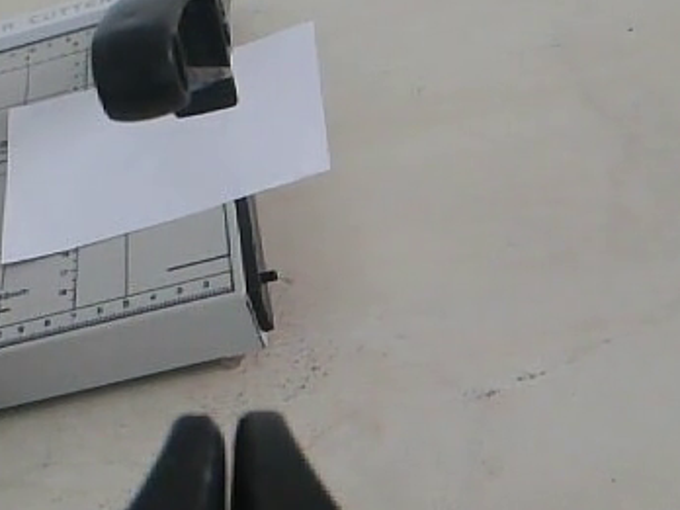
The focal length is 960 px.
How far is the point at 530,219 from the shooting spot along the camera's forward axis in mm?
379

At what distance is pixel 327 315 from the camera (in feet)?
1.200

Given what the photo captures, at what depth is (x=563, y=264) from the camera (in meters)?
0.361

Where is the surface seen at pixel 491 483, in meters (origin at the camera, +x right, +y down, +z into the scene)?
(0.046, 0.071, 0.308)

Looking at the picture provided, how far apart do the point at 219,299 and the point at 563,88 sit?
18.7 cm

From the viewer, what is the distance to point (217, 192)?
1.205 ft

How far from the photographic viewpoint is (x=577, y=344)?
337mm

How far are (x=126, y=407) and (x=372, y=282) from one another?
4.11 inches

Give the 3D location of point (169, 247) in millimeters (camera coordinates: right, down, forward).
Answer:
(-63, -3, 351)

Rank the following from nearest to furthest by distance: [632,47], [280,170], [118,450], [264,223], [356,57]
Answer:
[118,450] < [280,170] < [264,223] < [632,47] < [356,57]

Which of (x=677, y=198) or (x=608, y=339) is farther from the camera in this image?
(x=677, y=198)

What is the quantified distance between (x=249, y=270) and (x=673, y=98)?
191 millimetres

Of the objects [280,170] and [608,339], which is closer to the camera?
[608,339]

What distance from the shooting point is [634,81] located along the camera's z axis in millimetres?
419

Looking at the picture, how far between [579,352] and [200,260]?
0.133m

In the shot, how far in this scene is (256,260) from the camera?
34.8 centimetres

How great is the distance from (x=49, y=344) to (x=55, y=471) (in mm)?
46

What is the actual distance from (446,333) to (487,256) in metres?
0.038

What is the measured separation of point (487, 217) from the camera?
15.10 inches

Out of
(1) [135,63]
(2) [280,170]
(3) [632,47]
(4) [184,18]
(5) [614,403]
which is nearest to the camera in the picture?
(1) [135,63]

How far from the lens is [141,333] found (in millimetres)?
336

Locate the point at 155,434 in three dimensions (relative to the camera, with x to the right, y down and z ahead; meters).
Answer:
(-0.066, 0.065, 0.343)

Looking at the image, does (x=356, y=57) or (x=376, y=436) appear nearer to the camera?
(x=376, y=436)
